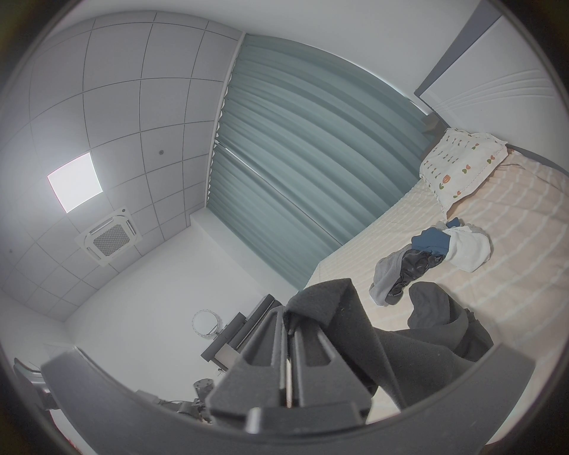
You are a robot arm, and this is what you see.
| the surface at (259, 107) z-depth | 1.6 metres |
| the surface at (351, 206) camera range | 1.7 metres |
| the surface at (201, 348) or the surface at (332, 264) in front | the surface at (332, 264) |
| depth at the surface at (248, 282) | 3.0 metres |
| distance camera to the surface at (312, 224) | 2.1 metres |
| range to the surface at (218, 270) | 3.0 metres |
